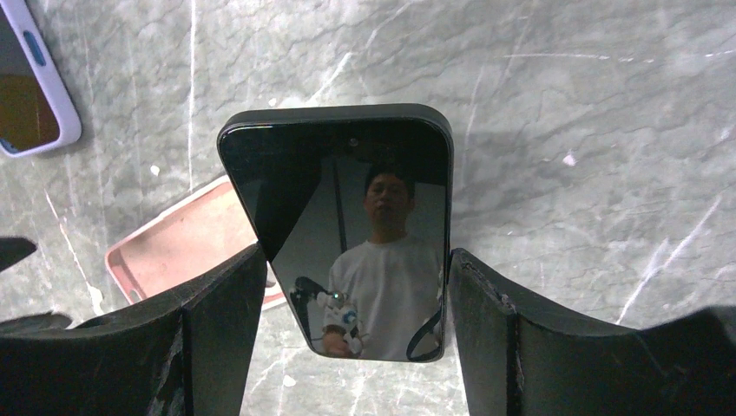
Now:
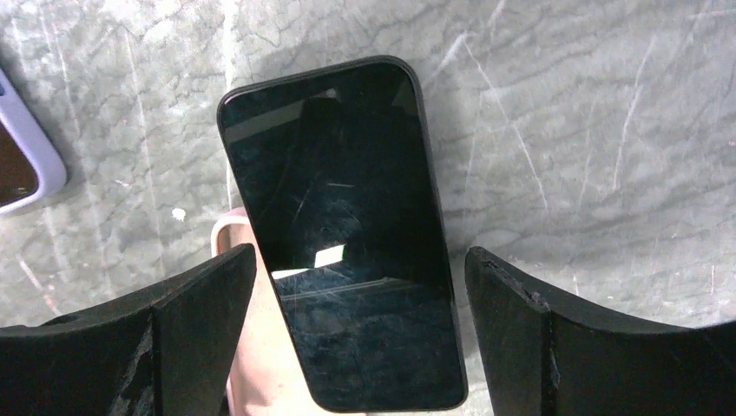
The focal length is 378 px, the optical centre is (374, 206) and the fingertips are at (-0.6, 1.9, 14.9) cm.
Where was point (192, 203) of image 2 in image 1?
[164, 162]
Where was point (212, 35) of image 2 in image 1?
[183, 36]
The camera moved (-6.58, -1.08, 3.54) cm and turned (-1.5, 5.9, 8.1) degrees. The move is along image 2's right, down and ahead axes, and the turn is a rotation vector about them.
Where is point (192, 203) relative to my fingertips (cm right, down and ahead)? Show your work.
Same point in image 1: (164, 162)
Lens distortion: small
Corrected for the turn = (164, 162) rotated by (1.5, -5.9, -8.1) degrees = (104, 184)
Disparity in x = 104 - 192 = -88 px
Pixels from centre = 104 - 374 = -270 px
Depth = (focal length × move right - pixels from centre × move ahead) / disparity = (378 × (-6.58) - (-270) × 3.54) / (-88) = (-2487.24 - (-955.8)) / (-88) = -1531.44 / (-88) = 17.4 cm
Right of the camera = (x - centre x) × depth / focal length = (192 - 374) × 17.4 / 378 = -8.4 cm
Down from the camera = (y - centre y) × depth / focal length = (203 - 206) × 17.4 / 378 = -0.1 cm
From the fingertips = (right, down, depth) - fingertips = (-8.4, -0.1, 17.4) - (-0.6, 1.9, 14.9) = (-7.8, -2.0, 2.5) cm
Between the fingers? no
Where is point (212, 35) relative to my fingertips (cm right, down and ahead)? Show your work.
Same point in image 1: (183, 36)
Lens distortion: small
Corrected for the turn = (183, 36) rotated by (1.5, -5.9, -8.1) degrees = (103, 46)
Disparity in x = 103 - 212 = -109 px
Pixels from centre = 103 - 374 = -271 px
Depth = (focal length × move right - pixels from centre × move ahead) / disparity = (378 × (-6.58) - (-271) × 3.54) / (-109) = (-2487.24 - (-959.34)) / (-109) = -1527.9 / (-109) = 14.0 cm
Right of the camera = (x - centre x) × depth / focal length = (212 - 374) × 14.0 / 378 = -6.0 cm
Down from the camera = (y - centre y) × depth / focal length = (35 - 206) × 14.0 / 378 = -6.3 cm
From the fingertips = (right, down, depth) - fingertips = (-6.0, -6.3, 14.0) - (-0.6, 1.9, 14.9) = (-5.4, -8.2, -0.9) cm
Between the fingers? no
